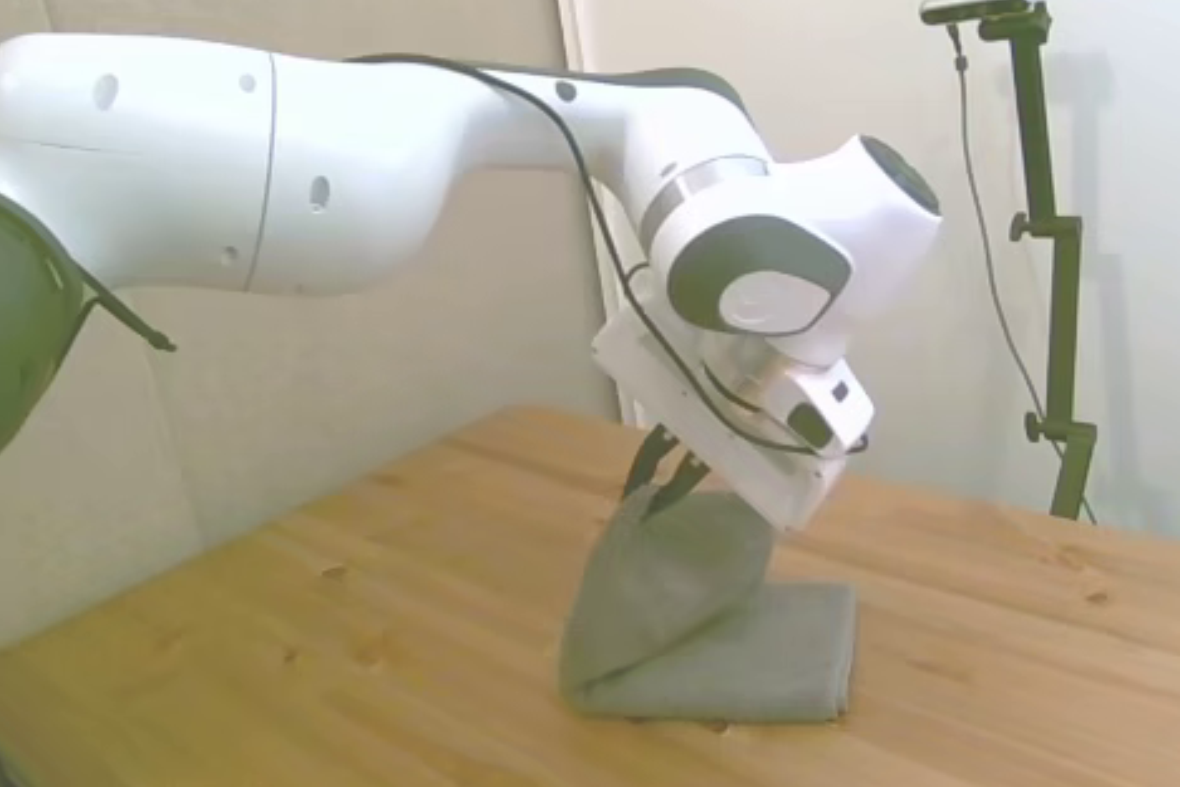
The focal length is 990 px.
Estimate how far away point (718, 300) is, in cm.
54.2
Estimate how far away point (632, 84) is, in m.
0.601
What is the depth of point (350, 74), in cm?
43.9
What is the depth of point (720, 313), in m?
0.547
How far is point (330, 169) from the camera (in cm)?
41.0
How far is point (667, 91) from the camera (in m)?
0.598
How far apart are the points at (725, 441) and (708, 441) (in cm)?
1.4
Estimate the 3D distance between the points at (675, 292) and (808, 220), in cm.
8.4
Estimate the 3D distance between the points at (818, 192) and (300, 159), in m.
0.278
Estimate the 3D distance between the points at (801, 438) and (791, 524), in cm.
7.2
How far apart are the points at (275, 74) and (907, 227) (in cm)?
34.6
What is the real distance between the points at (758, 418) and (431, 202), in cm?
30.6
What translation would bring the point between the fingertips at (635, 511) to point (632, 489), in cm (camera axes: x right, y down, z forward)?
-0.1, -2.2, -2.0
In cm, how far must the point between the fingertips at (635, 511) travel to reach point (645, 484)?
3.9
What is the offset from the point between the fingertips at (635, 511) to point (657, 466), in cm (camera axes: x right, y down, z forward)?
1.8, -4.2, -3.8
